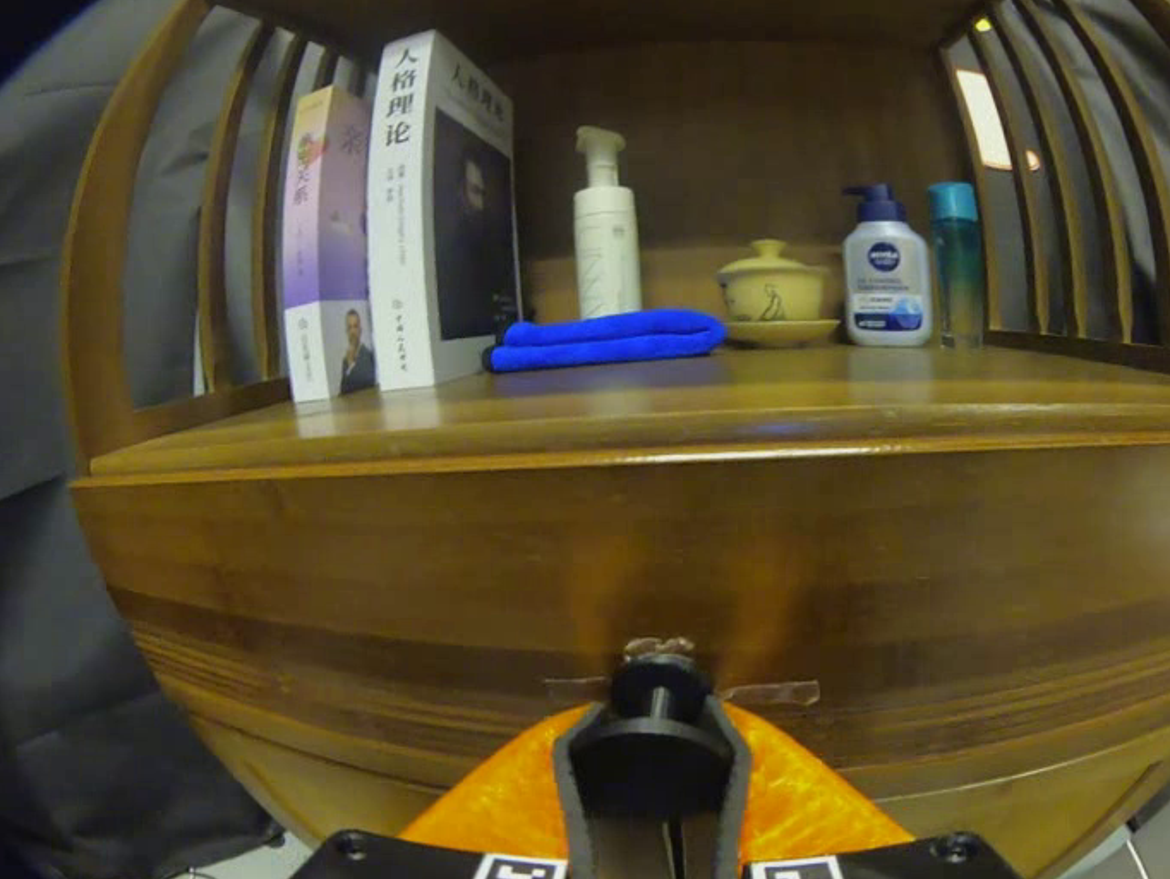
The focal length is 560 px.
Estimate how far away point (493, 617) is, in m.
0.142
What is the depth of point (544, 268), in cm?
42.8
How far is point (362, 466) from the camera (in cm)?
13.4
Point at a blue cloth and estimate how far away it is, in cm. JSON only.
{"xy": [659, 332], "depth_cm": 30.4}
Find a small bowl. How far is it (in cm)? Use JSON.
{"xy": [772, 289], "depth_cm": 32.5}
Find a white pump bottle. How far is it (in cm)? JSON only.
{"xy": [606, 229], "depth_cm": 33.2}
